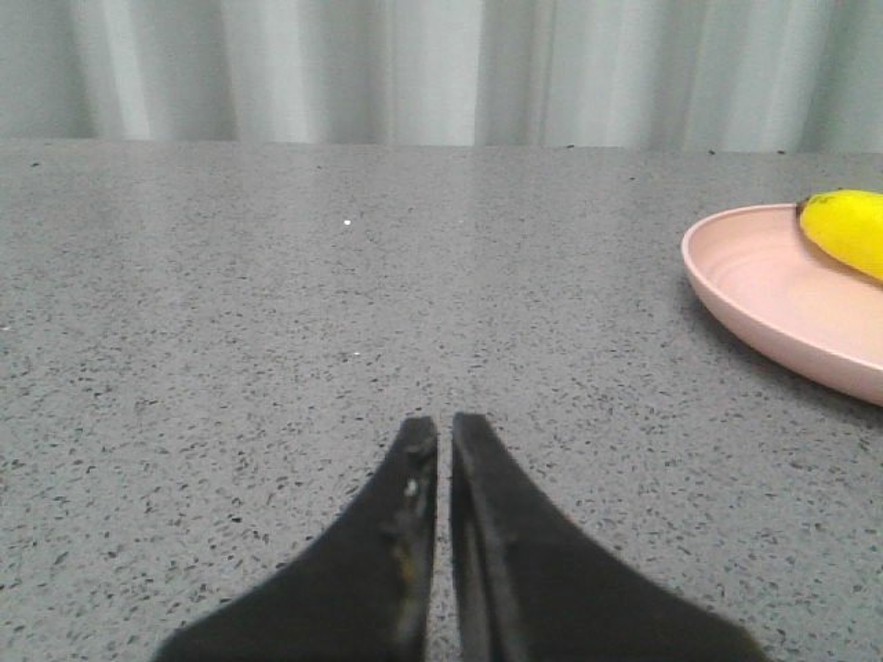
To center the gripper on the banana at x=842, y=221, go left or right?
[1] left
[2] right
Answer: [2] right
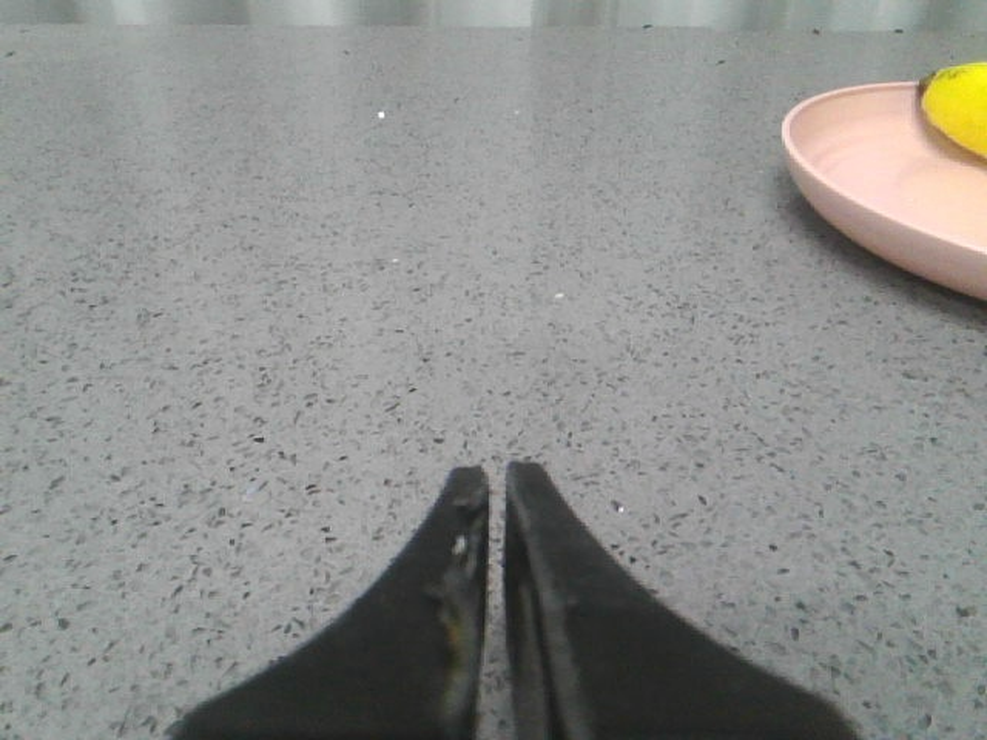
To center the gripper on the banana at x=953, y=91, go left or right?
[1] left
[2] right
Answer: [2] right
